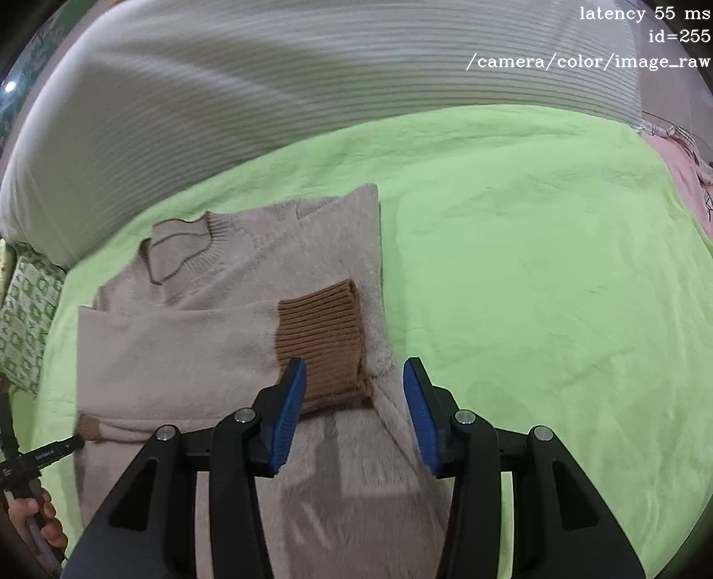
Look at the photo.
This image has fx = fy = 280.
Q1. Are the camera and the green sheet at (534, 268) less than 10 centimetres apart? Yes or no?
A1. no

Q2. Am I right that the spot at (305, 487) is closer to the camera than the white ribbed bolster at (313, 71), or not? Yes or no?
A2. yes

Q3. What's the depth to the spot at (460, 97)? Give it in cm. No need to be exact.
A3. 27

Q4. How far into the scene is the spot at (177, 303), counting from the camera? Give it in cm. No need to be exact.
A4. 24

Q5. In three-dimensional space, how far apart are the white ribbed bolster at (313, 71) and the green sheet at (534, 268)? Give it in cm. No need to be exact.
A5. 30

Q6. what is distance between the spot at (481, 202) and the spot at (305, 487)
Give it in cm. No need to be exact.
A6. 27

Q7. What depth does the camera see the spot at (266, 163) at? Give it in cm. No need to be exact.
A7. 30

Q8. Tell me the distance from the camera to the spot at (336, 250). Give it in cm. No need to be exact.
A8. 22

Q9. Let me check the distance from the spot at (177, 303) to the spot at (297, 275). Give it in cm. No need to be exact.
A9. 14

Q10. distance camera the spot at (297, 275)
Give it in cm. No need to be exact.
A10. 22

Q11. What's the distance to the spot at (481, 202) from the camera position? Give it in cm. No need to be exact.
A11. 22

